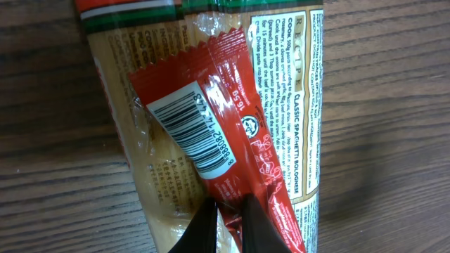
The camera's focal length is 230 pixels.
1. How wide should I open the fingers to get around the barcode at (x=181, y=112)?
15 mm
